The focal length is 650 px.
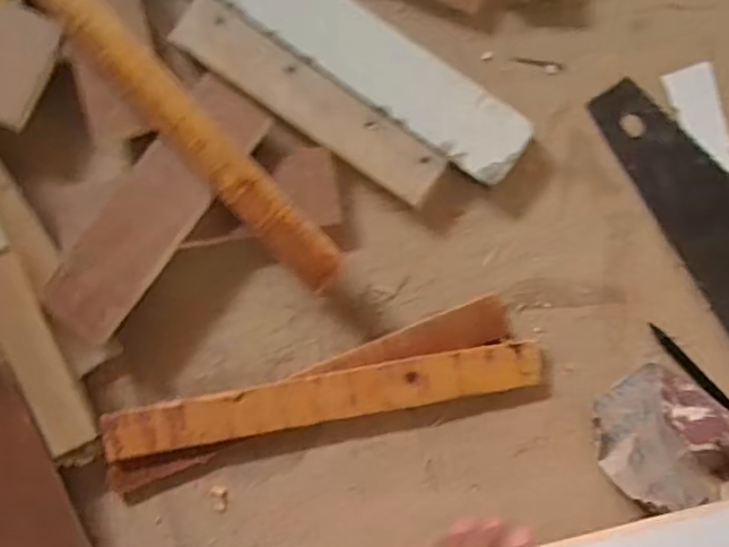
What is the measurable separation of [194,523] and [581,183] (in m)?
0.361

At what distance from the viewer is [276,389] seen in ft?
1.470

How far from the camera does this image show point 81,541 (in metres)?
0.453

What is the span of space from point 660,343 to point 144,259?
1.165ft

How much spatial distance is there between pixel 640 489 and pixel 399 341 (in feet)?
0.628

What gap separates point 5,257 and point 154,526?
8.21 inches

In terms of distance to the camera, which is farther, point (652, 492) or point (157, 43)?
point (157, 43)

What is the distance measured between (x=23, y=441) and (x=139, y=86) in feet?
0.811

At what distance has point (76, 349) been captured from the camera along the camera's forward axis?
0.459 m

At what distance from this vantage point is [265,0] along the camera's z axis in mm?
473

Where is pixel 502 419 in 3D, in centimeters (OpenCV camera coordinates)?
(9.7, 10.3, 44.2)

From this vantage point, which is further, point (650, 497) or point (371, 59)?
point (371, 59)

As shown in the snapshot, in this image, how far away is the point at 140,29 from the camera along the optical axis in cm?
47.2

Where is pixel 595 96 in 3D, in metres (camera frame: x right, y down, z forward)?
(0.163, -0.123, 0.457)

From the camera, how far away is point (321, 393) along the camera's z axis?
1.467 ft

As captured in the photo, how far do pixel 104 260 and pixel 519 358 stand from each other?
0.287m

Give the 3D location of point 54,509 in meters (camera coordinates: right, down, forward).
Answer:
(-0.208, 0.161, 0.449)

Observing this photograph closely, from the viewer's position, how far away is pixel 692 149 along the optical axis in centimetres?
44.3

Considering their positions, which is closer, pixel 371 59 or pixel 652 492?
pixel 652 492

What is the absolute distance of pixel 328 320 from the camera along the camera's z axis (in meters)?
0.464

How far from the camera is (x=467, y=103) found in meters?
0.451
